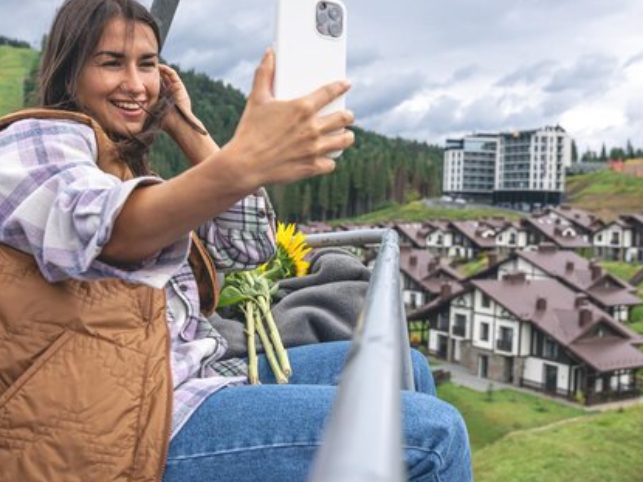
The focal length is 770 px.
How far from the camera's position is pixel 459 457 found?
1671 mm

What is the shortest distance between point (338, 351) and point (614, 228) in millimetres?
60951

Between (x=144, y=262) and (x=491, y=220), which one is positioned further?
(x=491, y=220)

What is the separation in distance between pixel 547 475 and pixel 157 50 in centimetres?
1937

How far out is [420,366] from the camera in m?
2.61

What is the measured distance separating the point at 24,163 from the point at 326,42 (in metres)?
0.59

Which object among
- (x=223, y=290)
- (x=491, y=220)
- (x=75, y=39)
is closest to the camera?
(x=75, y=39)

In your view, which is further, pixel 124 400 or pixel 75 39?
pixel 75 39

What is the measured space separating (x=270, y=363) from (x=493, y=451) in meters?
22.5

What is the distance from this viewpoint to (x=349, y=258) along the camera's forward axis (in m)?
3.03

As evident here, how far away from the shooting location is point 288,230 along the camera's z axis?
3.20 metres

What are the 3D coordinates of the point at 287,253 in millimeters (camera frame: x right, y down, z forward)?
(-138, 50, 3131)

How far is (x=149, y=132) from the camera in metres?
1.76

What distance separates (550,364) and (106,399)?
34.6 m

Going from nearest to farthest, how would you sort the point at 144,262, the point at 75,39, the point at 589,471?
the point at 144,262 < the point at 75,39 < the point at 589,471

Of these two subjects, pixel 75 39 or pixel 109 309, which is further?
pixel 75 39

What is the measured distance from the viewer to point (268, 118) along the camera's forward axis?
122 centimetres

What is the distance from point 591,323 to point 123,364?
34506 mm

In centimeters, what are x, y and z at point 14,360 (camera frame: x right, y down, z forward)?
(-55, 21, 139)

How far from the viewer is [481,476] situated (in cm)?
1955

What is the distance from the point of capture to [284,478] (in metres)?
1.65

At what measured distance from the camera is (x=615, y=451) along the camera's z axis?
72.0 ft

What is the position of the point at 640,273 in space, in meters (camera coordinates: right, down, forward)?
(22.09, 2.25, 52.70)
